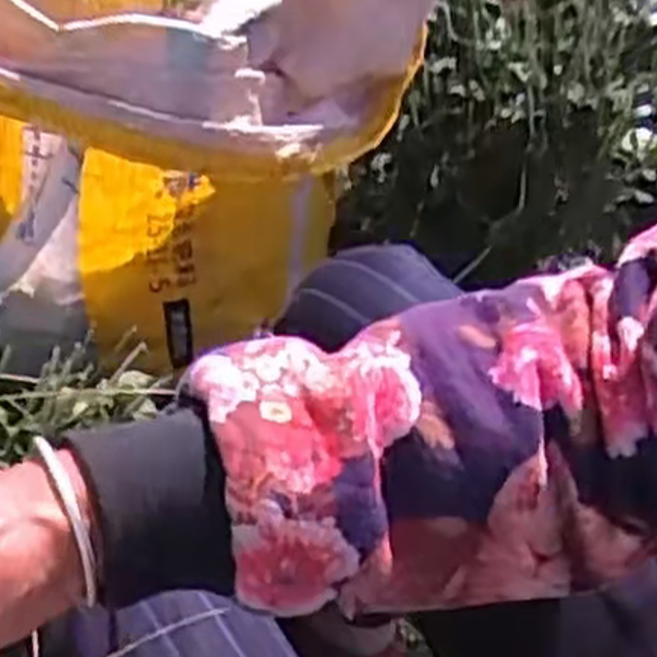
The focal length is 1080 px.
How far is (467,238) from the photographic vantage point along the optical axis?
0.956 metres

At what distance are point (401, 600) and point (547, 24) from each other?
609 mm

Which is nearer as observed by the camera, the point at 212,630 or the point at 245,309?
the point at 212,630

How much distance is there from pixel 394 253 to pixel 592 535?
0.975 ft

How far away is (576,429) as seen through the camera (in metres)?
0.371

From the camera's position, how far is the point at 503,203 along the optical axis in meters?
0.936

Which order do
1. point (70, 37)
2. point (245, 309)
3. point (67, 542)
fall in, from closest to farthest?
point (67, 542), point (70, 37), point (245, 309)

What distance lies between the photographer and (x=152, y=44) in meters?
0.648

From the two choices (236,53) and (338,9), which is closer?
(236,53)

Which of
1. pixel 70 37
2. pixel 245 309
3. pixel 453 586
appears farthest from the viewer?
pixel 245 309

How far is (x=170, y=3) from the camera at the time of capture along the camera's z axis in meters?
0.947

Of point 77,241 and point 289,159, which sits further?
point 77,241

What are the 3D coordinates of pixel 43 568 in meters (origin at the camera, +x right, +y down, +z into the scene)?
(-0.087, 0.073, 0.318)

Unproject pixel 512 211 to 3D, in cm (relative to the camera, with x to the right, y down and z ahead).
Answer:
(15.0, -9.5, 93.5)

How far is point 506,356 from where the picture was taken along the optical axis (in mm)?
371

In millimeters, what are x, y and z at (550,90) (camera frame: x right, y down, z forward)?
(162, -175, 853)

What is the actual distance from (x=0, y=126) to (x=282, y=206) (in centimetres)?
20.3

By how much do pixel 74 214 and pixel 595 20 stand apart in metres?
0.424

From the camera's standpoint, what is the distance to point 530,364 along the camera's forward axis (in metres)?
0.369

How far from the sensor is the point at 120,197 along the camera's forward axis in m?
0.732

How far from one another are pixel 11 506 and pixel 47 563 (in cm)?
2.1

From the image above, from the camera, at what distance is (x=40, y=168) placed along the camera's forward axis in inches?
30.63

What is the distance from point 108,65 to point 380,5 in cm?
20.8
